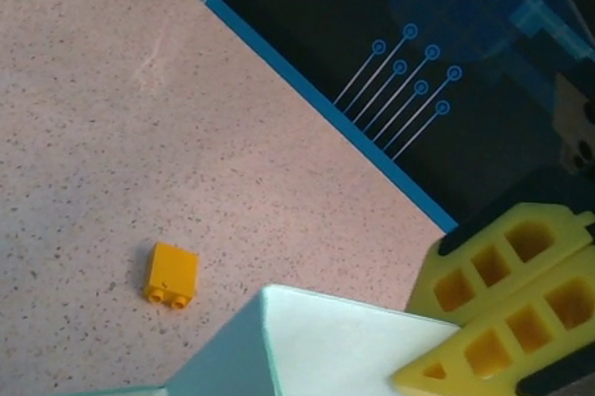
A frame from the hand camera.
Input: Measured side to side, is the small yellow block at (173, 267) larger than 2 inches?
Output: nope
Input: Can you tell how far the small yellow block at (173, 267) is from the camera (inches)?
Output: 13.8 inches
